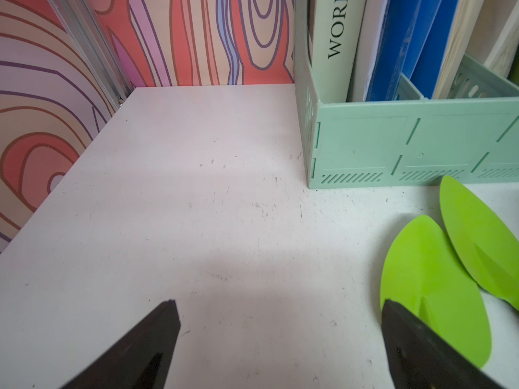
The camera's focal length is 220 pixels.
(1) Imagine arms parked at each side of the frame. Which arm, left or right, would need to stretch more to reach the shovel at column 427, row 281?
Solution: left
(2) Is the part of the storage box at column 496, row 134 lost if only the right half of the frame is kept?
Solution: no
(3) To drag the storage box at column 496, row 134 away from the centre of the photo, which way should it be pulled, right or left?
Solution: right
